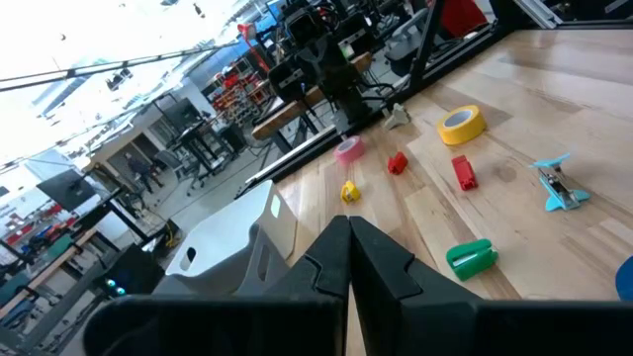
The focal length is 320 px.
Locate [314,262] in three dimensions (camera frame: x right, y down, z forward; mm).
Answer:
(-1, 18, 73)

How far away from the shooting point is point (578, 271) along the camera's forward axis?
224mm

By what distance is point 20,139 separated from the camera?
12.656ft

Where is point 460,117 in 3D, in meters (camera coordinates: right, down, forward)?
(0.206, -0.093, 0.465)

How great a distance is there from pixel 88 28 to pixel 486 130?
5319mm

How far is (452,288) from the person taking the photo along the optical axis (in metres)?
0.062

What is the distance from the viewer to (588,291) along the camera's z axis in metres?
0.211

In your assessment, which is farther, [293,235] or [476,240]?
[293,235]

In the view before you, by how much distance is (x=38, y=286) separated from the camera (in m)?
2.887

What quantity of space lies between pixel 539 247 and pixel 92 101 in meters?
5.518

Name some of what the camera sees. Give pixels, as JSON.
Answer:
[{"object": "blue roll", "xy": [625, 277]}]

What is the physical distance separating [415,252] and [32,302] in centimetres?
381.0

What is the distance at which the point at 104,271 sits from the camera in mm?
3252

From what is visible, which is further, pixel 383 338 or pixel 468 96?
pixel 468 96

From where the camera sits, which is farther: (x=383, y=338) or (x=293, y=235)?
(x=293, y=235)

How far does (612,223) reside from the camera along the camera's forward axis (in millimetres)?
235

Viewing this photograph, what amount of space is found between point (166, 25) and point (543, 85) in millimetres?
5224

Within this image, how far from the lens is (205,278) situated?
1.585 ft
